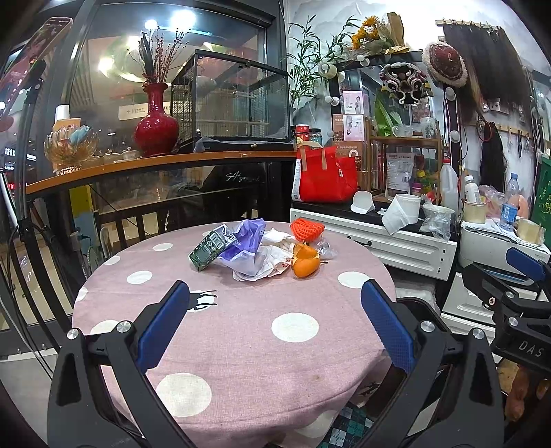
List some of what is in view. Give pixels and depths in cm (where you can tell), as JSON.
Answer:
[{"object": "red vase", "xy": [155, 124], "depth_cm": 78.1}, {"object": "purple plastic bag", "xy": [245, 241], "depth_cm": 43.5}, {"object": "clear wrapper", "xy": [325, 250]}, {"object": "red bag", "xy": [327, 176], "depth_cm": 91.9}, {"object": "green carton", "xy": [210, 247], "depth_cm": 43.2}, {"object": "orange foam net", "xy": [307, 229]}]

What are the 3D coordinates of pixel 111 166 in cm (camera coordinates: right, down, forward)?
(-51.1, -17.5, 49.1)

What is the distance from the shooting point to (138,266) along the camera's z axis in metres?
0.473

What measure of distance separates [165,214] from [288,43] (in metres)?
1.529

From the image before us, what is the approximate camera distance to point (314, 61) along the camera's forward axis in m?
1.082

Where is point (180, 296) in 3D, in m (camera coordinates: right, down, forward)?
(-0.051, 0.039, 0.099)

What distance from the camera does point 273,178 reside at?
5.206 feet

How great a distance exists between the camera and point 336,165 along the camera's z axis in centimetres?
88.5

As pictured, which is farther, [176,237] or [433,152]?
[433,152]

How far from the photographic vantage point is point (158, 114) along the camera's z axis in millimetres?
801

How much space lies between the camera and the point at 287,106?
1.128 meters

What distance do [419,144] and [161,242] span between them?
3.655 ft

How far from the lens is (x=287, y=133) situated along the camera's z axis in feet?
3.798

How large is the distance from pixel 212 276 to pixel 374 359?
0.363 metres

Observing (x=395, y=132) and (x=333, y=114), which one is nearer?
(x=395, y=132)

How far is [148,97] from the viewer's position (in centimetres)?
77.5

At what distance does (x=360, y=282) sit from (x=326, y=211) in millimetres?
557

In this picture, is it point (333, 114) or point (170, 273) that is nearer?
point (170, 273)
